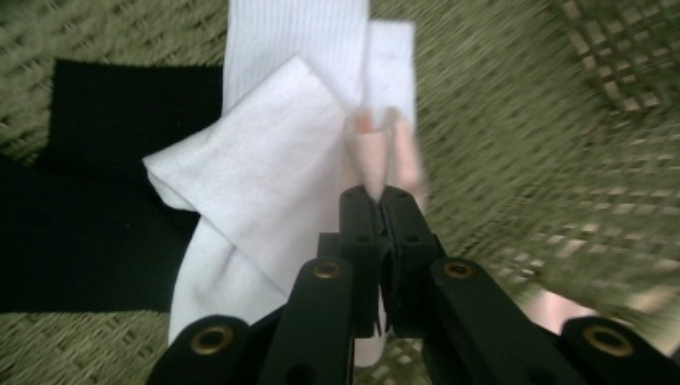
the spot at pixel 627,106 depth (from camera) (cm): 22
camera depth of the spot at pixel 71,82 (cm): 16
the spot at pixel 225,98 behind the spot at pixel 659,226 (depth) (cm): 4
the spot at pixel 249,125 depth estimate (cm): 15
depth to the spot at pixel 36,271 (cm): 16
